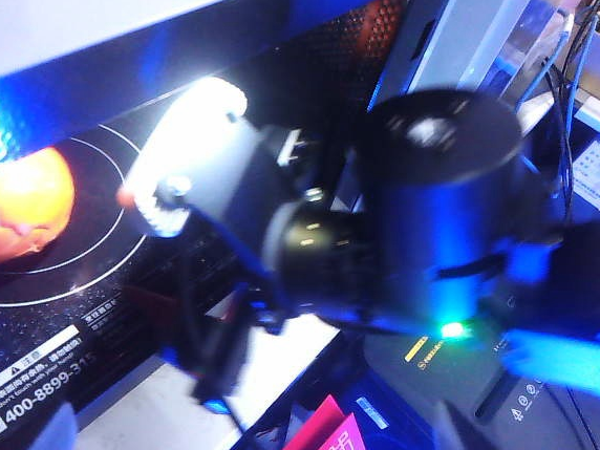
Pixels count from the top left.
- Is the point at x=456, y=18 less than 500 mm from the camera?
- Yes.
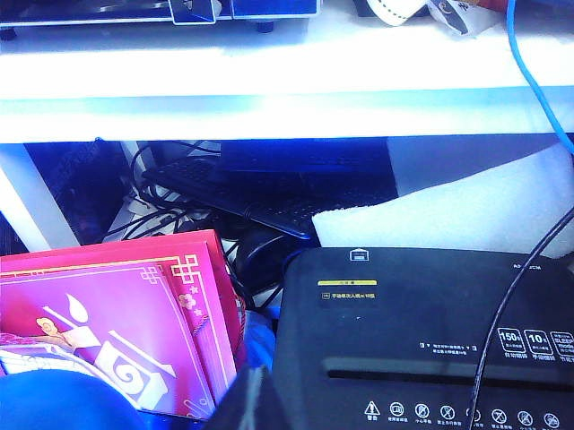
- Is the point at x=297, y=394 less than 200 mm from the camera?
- No.
